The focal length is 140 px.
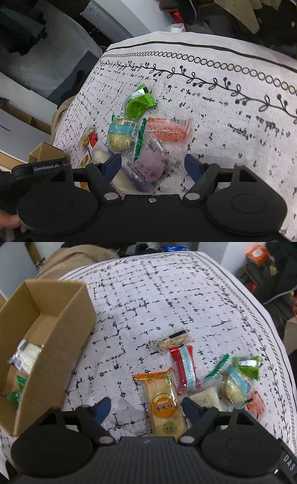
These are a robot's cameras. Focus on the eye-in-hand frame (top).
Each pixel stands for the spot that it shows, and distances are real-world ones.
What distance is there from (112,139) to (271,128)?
204mm

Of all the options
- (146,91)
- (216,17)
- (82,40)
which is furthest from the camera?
(82,40)

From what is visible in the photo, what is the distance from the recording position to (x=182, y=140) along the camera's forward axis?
158mm

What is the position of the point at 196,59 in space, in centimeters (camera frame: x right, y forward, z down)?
(6.4, 18.2, -9.1)

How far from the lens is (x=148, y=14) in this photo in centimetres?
62.7

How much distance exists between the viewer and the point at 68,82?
1575 mm

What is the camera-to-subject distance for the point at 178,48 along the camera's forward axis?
8.21 inches

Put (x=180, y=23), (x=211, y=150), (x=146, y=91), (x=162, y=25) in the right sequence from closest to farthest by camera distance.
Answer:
(x=211, y=150) → (x=146, y=91) → (x=180, y=23) → (x=162, y=25)

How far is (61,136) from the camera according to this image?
1.351 ft

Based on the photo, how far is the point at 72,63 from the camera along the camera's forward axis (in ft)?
5.09

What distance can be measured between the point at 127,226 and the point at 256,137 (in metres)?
0.13

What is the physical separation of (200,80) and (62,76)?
196.9 cm

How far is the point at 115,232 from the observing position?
0.116ft

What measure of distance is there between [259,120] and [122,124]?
17.3cm

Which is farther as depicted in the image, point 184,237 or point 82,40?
point 82,40

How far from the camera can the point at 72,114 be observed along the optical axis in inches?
16.86

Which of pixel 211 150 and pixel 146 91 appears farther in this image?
pixel 146 91

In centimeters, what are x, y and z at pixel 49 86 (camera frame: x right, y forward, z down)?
(-140.5, 145.6, -47.9)

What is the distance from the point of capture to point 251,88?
0.402 ft

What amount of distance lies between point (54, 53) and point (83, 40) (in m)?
0.45

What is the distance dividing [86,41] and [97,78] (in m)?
1.65

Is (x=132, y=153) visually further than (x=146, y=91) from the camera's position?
No

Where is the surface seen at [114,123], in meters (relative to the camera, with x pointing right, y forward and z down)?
(-0.058, 0.205, 0.003)
